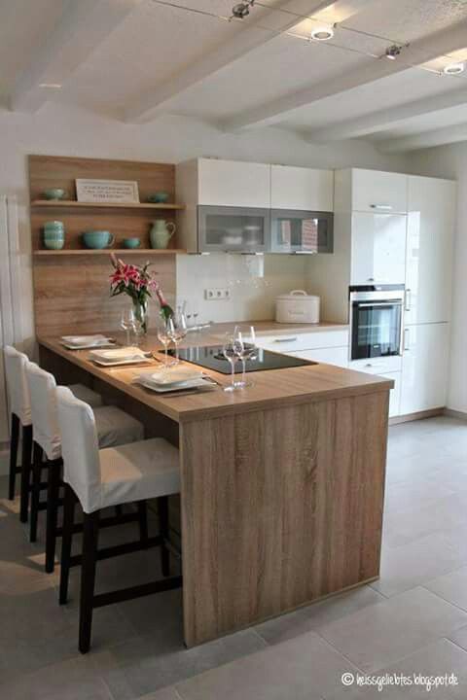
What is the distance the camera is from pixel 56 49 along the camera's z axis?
111 inches

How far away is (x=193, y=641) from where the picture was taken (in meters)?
2.27

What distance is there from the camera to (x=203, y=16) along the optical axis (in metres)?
2.68

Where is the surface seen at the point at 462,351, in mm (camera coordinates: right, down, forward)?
(2082, 13, 5445)

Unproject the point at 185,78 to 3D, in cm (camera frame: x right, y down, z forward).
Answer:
(-28, -156, 345)

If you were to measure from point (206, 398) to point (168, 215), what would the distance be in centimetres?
260

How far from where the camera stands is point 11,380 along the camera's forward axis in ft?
11.4

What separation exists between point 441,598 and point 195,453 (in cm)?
131

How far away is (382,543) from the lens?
3.10 meters

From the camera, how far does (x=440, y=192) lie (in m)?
5.23

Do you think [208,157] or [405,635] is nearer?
[405,635]

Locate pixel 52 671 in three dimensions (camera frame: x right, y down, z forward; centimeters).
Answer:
(-65, 115, 214)

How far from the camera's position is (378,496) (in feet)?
8.79

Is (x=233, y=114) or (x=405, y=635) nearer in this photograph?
(x=405, y=635)

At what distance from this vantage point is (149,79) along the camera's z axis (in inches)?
143

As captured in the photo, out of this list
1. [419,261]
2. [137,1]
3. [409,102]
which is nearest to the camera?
[137,1]

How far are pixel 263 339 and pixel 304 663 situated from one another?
8.51 feet

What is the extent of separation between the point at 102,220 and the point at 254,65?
1.60 metres

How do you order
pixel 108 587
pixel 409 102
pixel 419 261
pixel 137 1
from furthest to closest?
pixel 419 261, pixel 409 102, pixel 108 587, pixel 137 1

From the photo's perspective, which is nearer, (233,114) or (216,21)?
(216,21)

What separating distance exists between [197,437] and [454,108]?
3.09 m

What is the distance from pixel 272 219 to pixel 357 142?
138cm

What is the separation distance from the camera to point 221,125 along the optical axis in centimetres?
470
